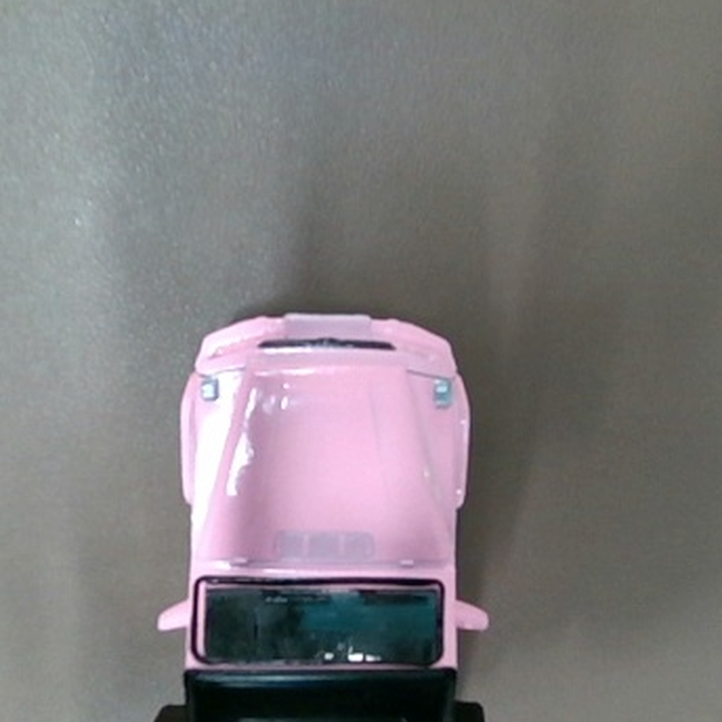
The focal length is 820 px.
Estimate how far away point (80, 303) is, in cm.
15.3
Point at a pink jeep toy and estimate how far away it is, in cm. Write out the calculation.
Pixel: (324, 422)
Edge pixels: (320, 315), (323, 666)
Apparent size = sqrt((323 - 320)^2 + (666 - 315)^2) = 351 px
Actual size: about 5.8 cm
Distance from the camera = focal length * actual size / apparent size = 820 * 5.8 / 351 = 13.5 cm
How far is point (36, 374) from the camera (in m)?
0.157
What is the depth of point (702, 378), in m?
0.166
